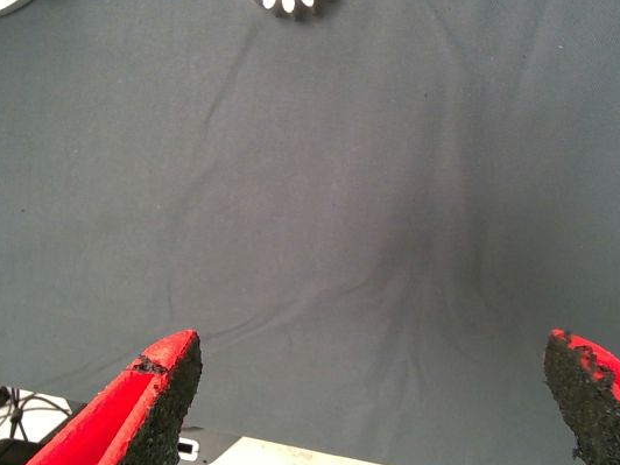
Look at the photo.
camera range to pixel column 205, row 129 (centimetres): 25
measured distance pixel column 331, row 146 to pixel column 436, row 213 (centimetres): 7
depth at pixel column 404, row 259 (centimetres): 27
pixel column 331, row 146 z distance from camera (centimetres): 25
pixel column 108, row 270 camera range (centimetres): 28
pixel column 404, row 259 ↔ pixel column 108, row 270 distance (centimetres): 18
